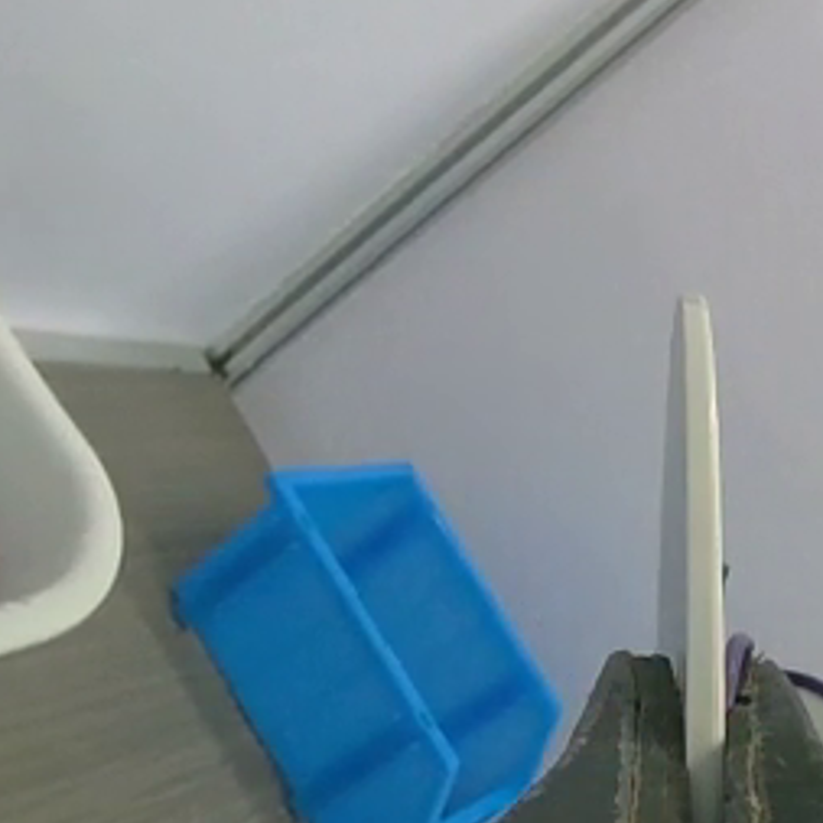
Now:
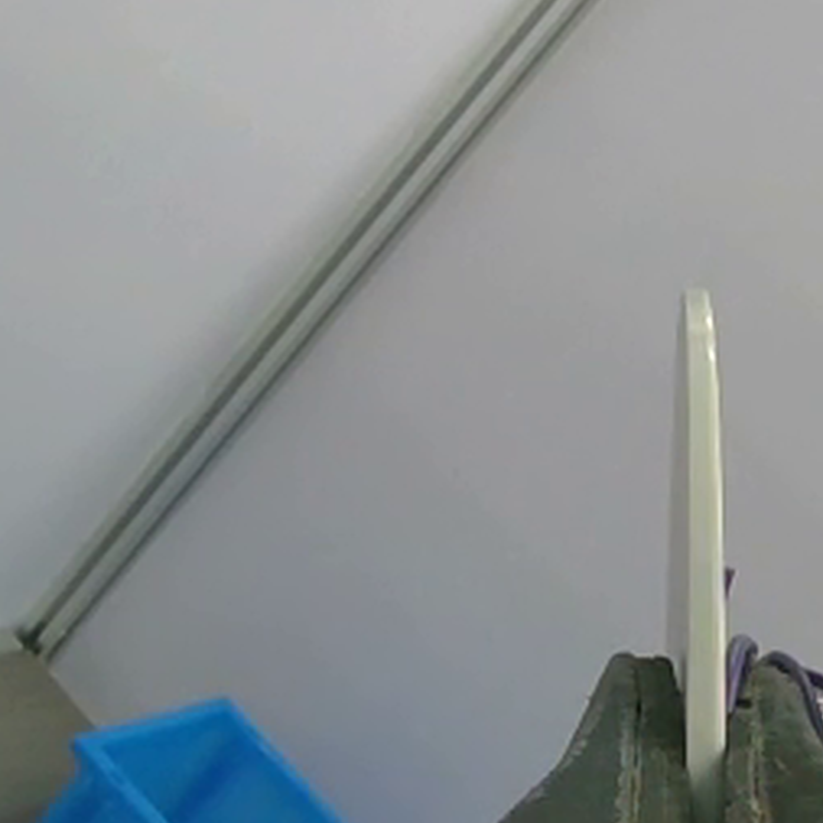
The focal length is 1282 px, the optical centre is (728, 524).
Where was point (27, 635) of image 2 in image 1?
[216, 360]
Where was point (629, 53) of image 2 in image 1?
out of view
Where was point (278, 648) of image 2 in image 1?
[463, 424]
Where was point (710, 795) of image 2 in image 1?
on the gripper
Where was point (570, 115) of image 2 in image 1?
out of view
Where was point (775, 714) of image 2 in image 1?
on the gripper
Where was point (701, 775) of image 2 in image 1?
on the gripper
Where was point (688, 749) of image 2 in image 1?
on the gripper
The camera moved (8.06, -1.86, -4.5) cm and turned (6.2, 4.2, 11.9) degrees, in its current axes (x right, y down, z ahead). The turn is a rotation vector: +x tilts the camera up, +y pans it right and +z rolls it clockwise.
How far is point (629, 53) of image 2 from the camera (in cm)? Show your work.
Match in image 1: out of view, so can't triangulate
Estimated depth ≈ 91.6 cm
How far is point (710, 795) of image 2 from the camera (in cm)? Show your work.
Match in image 1: it moves with the camera, so can't triangulate
Estimated depth ≈ 10.9 cm
